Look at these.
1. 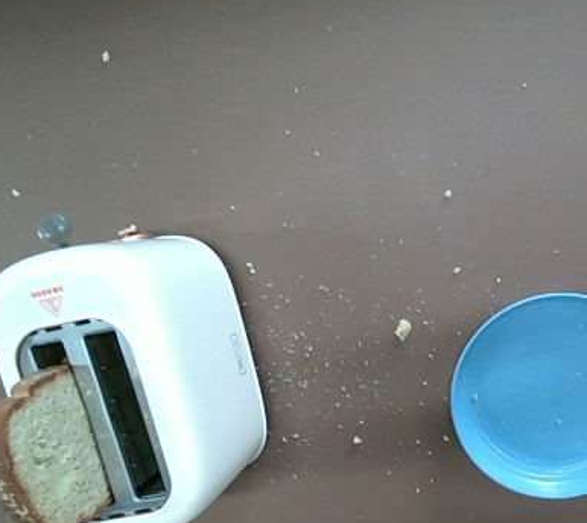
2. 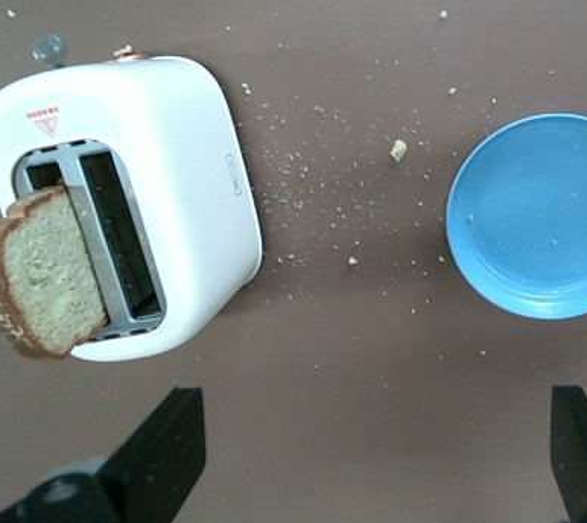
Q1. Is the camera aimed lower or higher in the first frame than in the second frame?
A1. Higher.

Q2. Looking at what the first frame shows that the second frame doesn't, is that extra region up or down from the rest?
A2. Up.

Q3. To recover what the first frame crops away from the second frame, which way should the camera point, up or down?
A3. Down.

